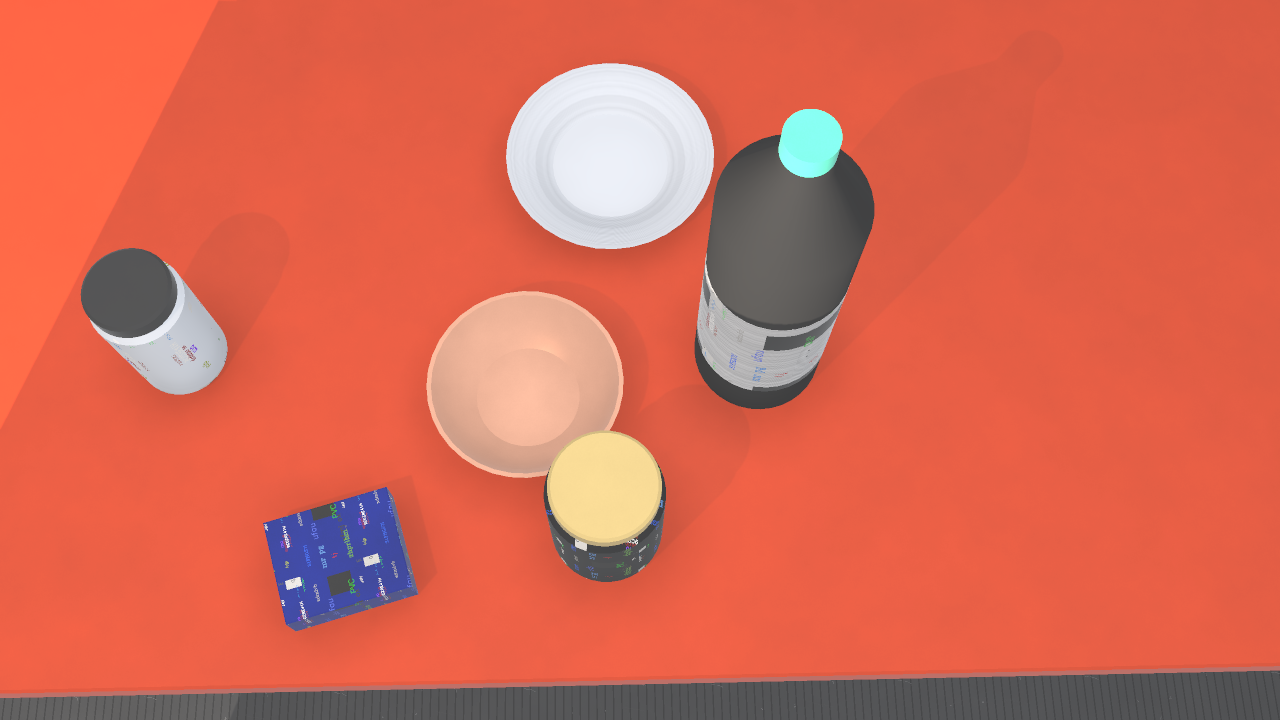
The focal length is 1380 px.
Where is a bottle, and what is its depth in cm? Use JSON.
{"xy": [779, 261], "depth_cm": 73.5}
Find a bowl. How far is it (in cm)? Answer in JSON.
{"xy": [523, 381], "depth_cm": 96.2}
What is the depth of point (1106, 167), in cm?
102.6
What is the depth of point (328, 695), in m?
1.659
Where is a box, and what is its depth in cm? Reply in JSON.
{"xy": [340, 559], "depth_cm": 89.3}
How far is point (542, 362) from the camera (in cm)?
96.7
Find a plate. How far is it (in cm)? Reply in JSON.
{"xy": [610, 156], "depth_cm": 102.1}
